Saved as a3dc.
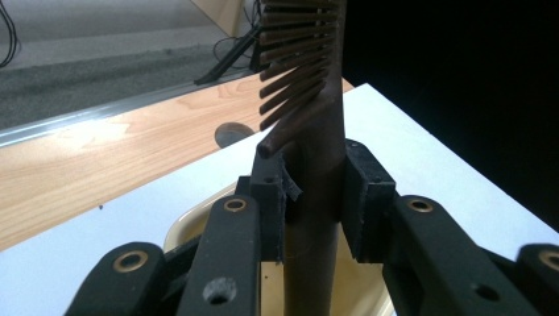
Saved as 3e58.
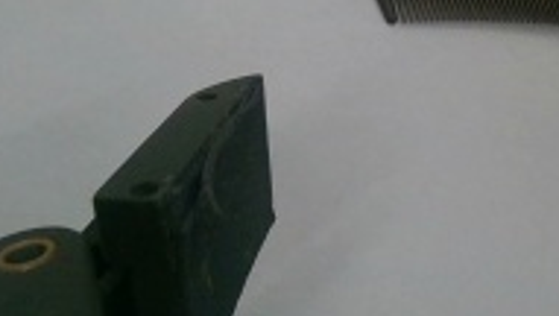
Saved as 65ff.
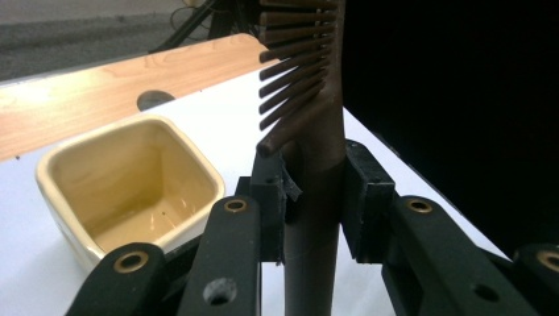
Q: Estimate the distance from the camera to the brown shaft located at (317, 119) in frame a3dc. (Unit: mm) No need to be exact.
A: 84
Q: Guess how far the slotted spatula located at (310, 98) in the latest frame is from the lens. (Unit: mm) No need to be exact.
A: 81
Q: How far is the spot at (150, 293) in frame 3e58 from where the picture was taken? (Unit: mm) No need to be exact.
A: 74
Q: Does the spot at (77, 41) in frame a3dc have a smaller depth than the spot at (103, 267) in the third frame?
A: nope
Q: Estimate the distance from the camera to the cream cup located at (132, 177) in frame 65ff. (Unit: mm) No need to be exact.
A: 226
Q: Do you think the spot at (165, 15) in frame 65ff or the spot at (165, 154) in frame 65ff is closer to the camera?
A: spot at (165, 154) in frame 65ff
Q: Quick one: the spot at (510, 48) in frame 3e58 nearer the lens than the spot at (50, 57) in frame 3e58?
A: nope
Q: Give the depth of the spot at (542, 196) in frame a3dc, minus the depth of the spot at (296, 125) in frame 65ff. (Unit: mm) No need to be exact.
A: 751
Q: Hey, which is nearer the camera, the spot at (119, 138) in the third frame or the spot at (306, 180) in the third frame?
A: spot at (306, 180) in the third frame
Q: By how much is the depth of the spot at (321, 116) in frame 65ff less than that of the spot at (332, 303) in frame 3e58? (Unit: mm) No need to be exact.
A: 81
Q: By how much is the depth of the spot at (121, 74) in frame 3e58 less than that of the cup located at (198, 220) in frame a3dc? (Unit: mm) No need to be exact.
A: 46
